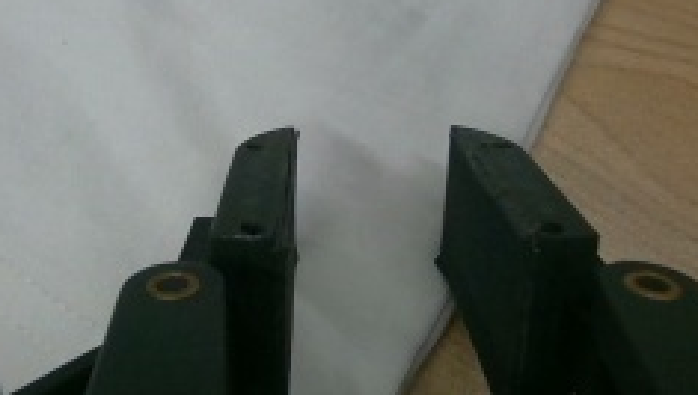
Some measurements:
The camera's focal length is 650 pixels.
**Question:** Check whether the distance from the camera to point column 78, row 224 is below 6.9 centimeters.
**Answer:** no

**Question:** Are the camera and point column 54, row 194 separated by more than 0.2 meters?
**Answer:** no

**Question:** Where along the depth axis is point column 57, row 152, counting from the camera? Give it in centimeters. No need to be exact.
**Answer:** 12 centimeters

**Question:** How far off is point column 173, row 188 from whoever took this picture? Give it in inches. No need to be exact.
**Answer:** 5 inches

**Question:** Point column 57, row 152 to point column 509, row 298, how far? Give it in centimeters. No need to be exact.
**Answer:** 9 centimeters

